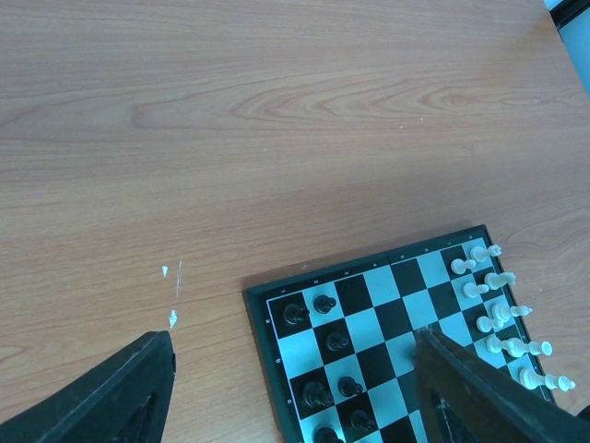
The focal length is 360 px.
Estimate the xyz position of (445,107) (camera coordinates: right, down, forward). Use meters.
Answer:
(0.198, -0.148, 0.460)

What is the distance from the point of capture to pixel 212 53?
1.199 ft

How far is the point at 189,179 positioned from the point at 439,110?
325 mm

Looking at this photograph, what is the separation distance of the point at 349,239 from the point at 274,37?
0.239 metres

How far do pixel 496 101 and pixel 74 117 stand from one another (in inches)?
20.30

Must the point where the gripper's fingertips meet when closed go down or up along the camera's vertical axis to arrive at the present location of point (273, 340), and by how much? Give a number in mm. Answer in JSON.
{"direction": "down", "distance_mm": 59}

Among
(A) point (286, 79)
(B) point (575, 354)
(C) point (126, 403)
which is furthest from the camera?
(B) point (575, 354)

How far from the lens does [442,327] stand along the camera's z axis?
34.6 cm

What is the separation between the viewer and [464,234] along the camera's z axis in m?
0.389

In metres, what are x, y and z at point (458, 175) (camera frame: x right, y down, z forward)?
(0.201, -0.057, 0.433)

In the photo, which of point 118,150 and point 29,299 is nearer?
point 29,299

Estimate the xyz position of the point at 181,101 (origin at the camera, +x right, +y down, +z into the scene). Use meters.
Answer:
(-0.104, -0.115, 0.339)

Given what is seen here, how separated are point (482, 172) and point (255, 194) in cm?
29.6

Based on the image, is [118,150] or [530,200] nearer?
[118,150]

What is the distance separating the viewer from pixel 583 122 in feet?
1.820

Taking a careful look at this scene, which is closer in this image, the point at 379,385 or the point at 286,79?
the point at 379,385

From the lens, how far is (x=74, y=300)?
0.265 meters

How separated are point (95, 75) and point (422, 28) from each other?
0.416 metres

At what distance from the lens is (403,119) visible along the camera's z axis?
16.87 inches

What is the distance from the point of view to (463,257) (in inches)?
14.91

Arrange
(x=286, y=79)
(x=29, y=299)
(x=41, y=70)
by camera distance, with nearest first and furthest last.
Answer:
(x=29, y=299) < (x=41, y=70) < (x=286, y=79)

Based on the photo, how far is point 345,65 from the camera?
422 millimetres

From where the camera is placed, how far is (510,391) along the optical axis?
0.198 feet

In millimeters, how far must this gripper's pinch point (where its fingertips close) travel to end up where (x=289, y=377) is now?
209

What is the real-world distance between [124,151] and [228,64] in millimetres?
142

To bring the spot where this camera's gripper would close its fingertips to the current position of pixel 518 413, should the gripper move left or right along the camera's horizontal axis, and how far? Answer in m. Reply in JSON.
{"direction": "right", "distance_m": 0.034}

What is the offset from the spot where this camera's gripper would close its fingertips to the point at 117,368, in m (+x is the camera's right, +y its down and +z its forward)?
(-0.035, -0.006, -0.025)
